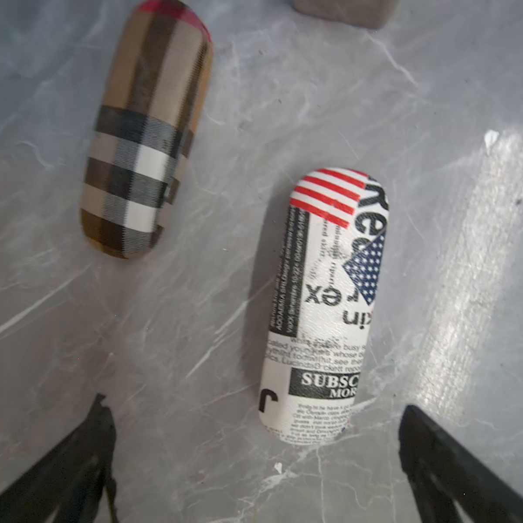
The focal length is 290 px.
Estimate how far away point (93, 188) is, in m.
0.19
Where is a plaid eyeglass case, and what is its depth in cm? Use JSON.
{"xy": [159, 77], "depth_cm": 17.9}
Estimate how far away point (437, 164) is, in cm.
18.5
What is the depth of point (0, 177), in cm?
25.0
